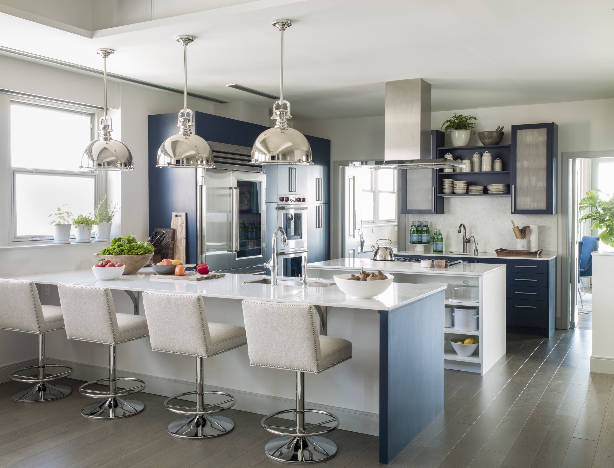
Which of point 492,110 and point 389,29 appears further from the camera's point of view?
point 492,110

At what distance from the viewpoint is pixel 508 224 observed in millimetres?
6754

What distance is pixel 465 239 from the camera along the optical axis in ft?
22.6

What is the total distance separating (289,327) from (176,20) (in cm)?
214

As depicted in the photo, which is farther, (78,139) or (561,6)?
(78,139)

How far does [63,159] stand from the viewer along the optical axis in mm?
5000

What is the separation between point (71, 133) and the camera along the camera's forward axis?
16.7ft

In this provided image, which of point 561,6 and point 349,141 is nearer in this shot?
point 561,6

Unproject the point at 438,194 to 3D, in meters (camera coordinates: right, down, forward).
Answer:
(1.62, -0.48, 6.82)

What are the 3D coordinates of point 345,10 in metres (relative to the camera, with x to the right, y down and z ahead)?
(0.23, -1.35, 3.35)

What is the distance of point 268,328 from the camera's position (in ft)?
9.45

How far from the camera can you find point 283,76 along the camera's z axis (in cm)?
511

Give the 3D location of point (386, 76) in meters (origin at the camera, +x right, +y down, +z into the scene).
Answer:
(0.72, -1.43, 5.06)

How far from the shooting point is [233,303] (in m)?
3.80

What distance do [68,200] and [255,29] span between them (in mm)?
2499

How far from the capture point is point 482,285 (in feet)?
14.9

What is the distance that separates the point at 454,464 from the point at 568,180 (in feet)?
14.9

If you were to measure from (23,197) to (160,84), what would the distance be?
1681 millimetres

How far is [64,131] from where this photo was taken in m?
5.03

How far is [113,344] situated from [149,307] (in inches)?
18.4

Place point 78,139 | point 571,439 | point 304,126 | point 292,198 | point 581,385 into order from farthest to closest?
1. point 304,126
2. point 292,198
3. point 78,139
4. point 581,385
5. point 571,439

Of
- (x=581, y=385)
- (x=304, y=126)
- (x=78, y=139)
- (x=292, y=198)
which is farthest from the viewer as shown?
(x=304, y=126)

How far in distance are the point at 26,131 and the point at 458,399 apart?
13.4ft
